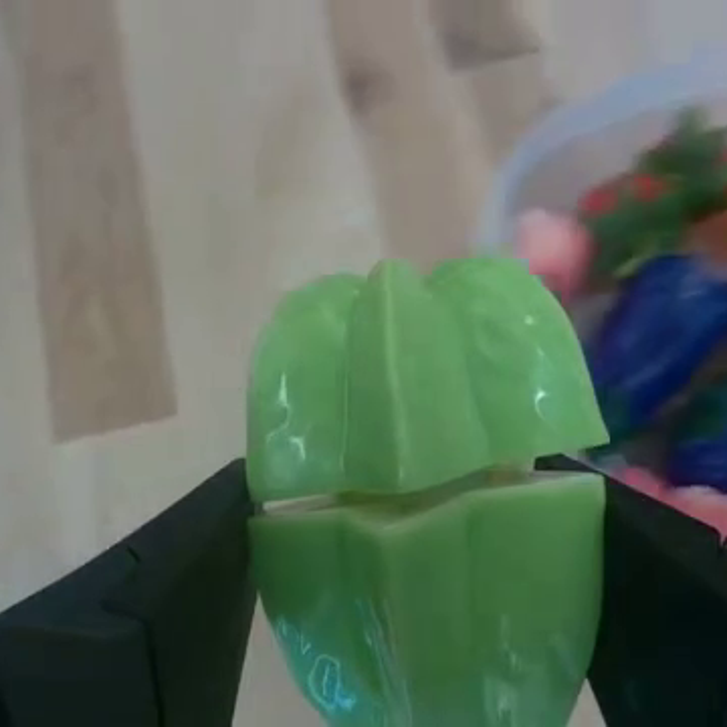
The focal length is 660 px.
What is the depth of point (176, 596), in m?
0.065
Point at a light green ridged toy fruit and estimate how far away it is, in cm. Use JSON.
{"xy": [427, 558], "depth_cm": 8.1}
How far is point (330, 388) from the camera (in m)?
0.091
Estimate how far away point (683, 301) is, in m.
0.192
